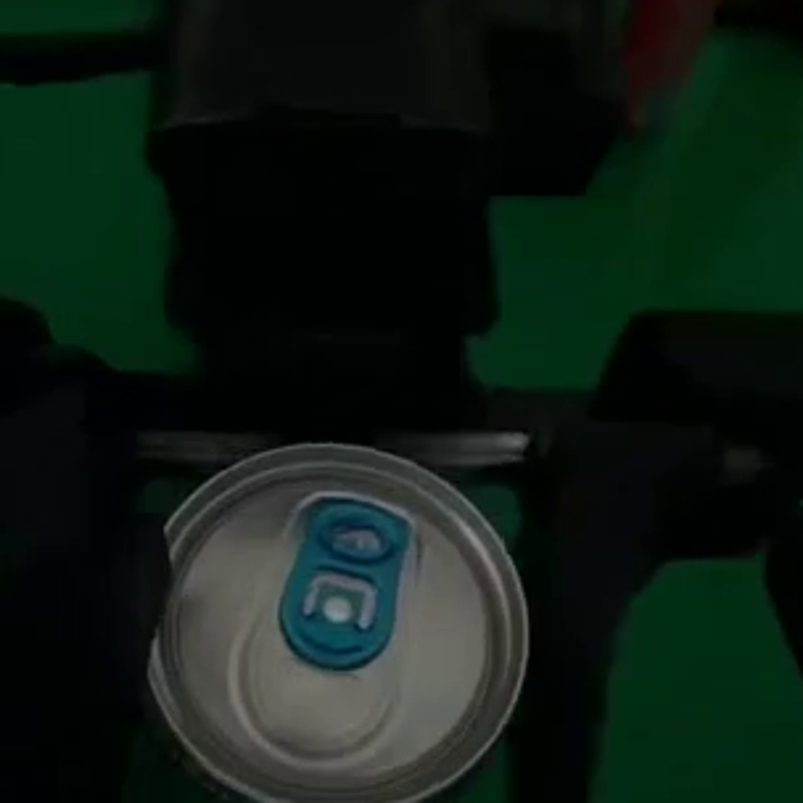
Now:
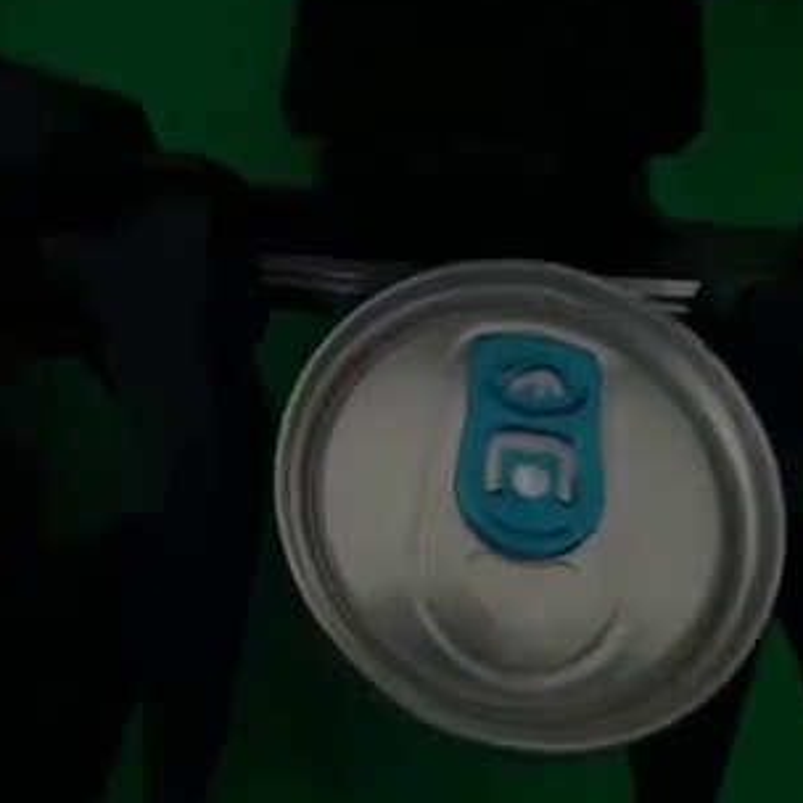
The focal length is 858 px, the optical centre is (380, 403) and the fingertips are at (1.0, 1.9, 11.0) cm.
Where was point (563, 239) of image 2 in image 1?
[399, 406]
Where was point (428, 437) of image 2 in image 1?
[264, 578]
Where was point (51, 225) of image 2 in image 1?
out of view
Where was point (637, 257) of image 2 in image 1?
[470, 416]
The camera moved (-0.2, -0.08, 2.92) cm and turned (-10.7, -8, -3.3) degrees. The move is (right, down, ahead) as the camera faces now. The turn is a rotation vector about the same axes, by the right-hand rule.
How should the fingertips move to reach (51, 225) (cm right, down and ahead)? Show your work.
In image 1: out of view, so can't triangulate
Estimated depth ~ 11.9 cm
Right of the camera = (x - centre x) * depth / focal length = (51 - 380) * 11.9 / 858 = -4.6 cm
Down from the camera = (y - centre y) * depth / focal length = (225 - 403) * 11.9 / 858 = -2.5 cm
From the fingertips = (right, down, depth) - fingertips = (-4.6, -2.5, 11.9) - (1.0, 1.9, 11.0) = (-5.6, -4.4, 0.9) cm
Between the fingers? no
